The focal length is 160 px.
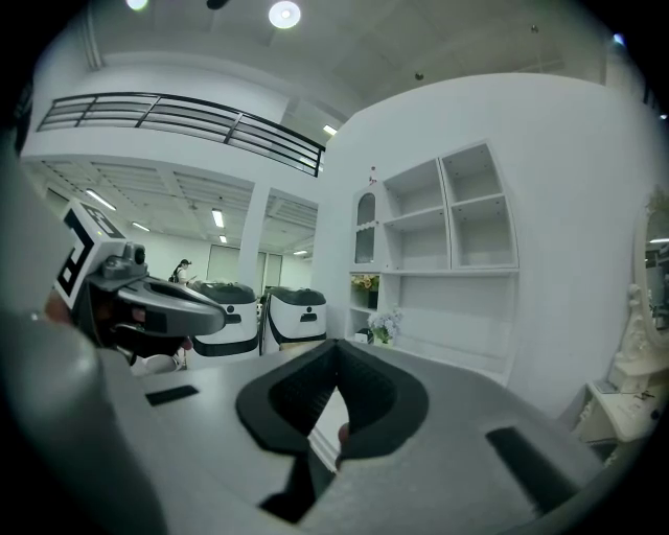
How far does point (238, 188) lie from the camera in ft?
7.718

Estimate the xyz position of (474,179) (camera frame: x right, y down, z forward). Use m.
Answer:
(0.823, -0.495, 0.699)

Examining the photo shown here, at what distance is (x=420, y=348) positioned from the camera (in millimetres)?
861

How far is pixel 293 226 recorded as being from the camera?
3.818 meters

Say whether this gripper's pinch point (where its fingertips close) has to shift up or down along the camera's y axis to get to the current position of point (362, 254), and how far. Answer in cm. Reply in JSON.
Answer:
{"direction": "up", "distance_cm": 10.4}

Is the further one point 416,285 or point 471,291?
point 416,285

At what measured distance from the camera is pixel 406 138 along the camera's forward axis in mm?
1100

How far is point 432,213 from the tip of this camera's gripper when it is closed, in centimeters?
89.1

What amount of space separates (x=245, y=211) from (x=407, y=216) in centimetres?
353.3

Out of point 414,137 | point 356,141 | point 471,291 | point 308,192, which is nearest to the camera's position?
point 471,291

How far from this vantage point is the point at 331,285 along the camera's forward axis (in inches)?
69.57

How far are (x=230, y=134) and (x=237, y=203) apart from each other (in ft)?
4.614

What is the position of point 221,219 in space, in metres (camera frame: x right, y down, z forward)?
(-2.535, -0.916, 2.942)

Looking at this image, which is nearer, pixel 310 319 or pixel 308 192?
pixel 310 319

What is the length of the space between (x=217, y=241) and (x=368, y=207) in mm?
5647

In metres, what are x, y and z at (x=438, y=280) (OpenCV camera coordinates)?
(0.632, 0.118, 0.875)

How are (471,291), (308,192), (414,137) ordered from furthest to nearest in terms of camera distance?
1. (308,192)
2. (414,137)
3. (471,291)

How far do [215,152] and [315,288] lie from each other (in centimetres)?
228.3

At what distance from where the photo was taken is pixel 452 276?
80.8 centimetres

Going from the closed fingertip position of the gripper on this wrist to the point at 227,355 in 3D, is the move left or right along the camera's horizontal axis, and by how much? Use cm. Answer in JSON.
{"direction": "left", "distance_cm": 79.5}

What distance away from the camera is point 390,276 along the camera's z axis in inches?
39.30

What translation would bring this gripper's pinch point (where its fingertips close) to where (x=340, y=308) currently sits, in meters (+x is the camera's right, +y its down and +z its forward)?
(0.044, 0.433, 1.475)

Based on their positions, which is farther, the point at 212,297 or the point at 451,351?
the point at 212,297

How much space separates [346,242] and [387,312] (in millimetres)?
1029

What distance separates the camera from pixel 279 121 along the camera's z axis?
2.270m

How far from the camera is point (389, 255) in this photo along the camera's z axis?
1.004 metres

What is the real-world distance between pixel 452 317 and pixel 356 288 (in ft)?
2.133
